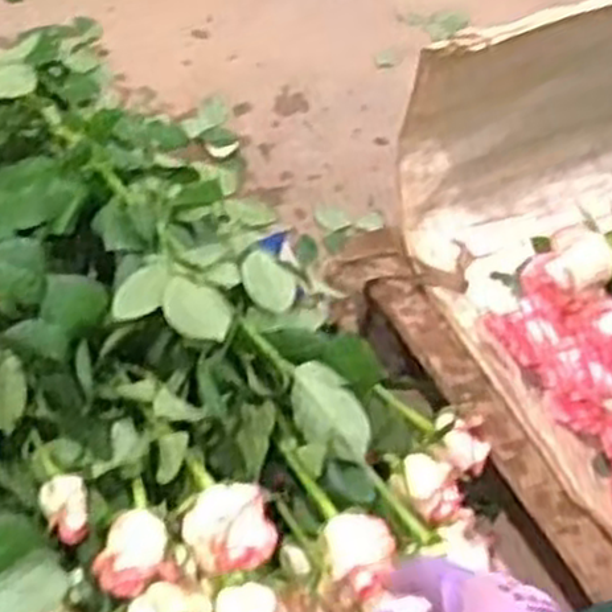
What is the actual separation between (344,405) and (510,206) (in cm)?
35.1

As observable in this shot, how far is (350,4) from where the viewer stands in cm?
137.2

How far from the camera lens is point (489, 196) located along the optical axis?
0.96 m

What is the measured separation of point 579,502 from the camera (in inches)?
30.89

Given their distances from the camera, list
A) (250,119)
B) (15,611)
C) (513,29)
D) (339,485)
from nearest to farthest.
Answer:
(15,611) < (339,485) < (513,29) < (250,119)

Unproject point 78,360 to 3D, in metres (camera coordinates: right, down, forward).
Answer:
(-0.165, 0.039, 0.699)

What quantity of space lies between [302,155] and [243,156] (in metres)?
0.07

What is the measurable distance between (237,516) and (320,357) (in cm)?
21.6

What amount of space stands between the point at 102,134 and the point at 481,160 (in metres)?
0.36

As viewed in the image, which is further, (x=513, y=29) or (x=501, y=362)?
(x=501, y=362)

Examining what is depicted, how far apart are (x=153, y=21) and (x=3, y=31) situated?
20.2cm

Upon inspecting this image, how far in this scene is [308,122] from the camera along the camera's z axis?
3.919ft

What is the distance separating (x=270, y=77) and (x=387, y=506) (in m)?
0.70

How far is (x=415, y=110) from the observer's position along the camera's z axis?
85.8 cm

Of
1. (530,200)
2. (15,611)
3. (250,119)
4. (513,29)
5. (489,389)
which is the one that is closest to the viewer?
(15,611)

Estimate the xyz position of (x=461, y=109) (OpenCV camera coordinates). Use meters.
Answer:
(0.135, -0.171, 0.852)

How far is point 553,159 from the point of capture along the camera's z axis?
978 mm

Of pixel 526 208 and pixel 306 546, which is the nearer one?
pixel 306 546

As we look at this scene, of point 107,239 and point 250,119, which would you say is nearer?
point 107,239

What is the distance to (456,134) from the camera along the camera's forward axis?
88.0 centimetres

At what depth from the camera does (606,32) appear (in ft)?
2.84

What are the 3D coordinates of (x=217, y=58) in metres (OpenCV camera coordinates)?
(-0.117, -0.326, 1.271)

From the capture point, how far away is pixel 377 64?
128.0 cm
